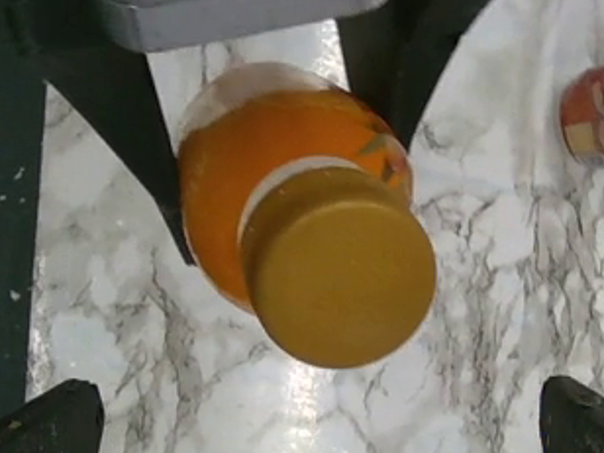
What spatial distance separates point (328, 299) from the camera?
6.18 inches

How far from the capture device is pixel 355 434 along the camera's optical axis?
44.3cm

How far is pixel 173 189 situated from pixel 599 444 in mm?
140

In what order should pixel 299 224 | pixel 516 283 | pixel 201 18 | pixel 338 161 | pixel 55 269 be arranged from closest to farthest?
pixel 201 18
pixel 299 224
pixel 338 161
pixel 55 269
pixel 516 283

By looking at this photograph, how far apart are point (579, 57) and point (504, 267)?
12.6 centimetres

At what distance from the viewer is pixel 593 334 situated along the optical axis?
45.3cm

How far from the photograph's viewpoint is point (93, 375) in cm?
42.3

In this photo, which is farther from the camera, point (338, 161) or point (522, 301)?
point (522, 301)

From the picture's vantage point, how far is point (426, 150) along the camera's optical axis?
1.415 feet

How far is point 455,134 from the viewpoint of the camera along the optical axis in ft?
1.417

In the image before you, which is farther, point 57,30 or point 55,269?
point 55,269

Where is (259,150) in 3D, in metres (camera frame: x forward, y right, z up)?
(0.184, -0.010, 0.018)

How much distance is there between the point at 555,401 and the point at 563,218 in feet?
1.086

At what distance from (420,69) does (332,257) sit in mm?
73

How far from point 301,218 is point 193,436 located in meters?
0.311

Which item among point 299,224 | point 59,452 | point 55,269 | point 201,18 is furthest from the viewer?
point 55,269

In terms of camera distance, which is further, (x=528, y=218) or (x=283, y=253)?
(x=528, y=218)

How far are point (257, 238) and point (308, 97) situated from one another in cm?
5.1

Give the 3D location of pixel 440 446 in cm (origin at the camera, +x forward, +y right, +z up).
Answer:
(44.9, 8.3, -13.2)

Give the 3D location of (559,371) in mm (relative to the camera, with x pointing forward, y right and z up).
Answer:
(453, 157, -88)

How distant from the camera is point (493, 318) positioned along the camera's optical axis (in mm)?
445

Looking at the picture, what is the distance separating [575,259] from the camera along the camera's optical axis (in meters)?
0.447

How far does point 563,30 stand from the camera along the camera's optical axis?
1.421 ft
